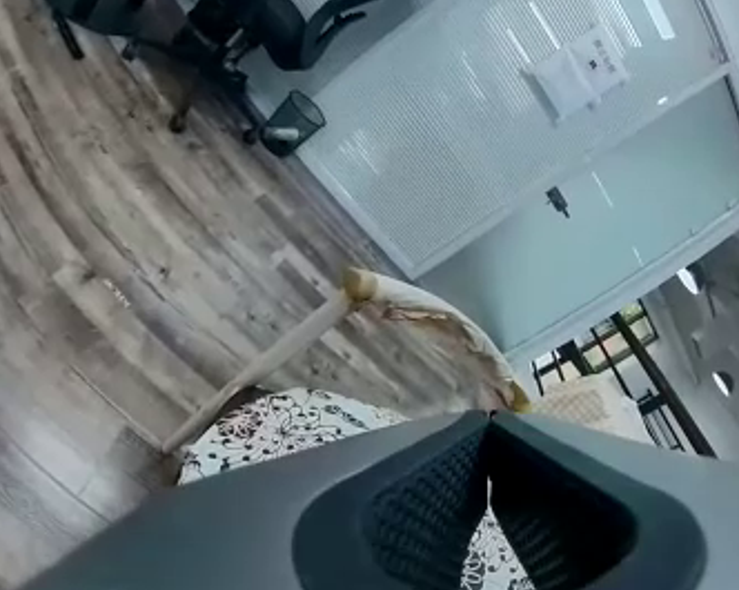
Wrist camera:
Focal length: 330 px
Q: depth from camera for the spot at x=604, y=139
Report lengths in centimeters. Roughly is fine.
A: Roughly 137 cm.
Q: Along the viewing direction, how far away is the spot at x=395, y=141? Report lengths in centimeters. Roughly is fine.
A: Roughly 166 cm.
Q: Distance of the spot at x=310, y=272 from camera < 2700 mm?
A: Yes.
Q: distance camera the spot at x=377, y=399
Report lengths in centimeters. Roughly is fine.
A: Roughly 130 cm.
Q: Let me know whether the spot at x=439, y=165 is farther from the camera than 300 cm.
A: No.
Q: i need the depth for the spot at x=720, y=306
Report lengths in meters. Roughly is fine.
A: Roughly 3.11 m.
